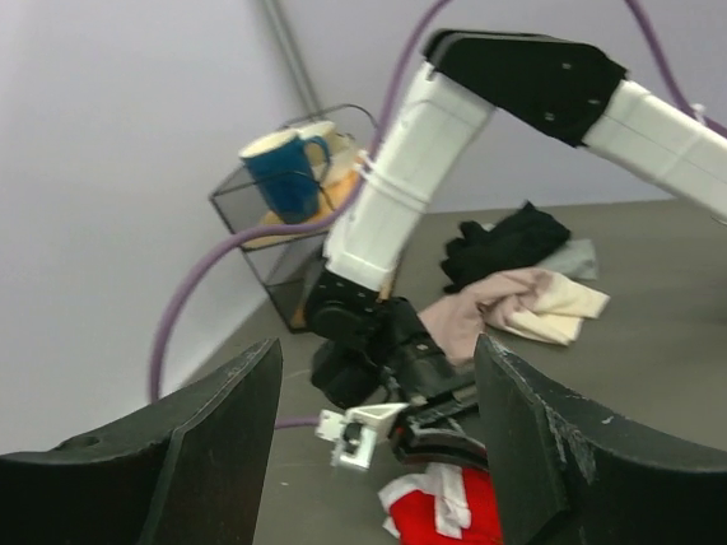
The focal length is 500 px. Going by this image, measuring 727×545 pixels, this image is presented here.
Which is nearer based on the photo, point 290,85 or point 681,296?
point 681,296

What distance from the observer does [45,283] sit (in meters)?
0.658

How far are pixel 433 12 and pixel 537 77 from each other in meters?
0.516

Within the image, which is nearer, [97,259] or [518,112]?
[518,112]

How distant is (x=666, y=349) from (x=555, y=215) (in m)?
0.343

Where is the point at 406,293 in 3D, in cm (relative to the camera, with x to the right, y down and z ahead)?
(6.7, 3.3, 77.1)

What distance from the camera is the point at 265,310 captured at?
2.916 feet

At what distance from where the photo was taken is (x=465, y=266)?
69.5 cm

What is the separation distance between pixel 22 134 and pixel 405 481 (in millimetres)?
627

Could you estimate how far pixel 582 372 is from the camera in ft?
1.707

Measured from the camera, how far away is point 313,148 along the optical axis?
66.2 cm

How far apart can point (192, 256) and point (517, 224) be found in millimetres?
530

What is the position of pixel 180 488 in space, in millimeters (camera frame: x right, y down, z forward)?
(-28, 32, 74)

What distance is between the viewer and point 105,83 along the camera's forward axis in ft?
2.350

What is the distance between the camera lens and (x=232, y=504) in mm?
98

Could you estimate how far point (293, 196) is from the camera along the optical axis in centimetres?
67.1

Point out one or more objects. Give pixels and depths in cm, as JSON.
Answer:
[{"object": "pink-and-beige cloth", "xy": [518, 308], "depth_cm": 61.0}]

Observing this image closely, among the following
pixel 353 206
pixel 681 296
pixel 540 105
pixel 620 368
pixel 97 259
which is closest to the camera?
pixel 540 105
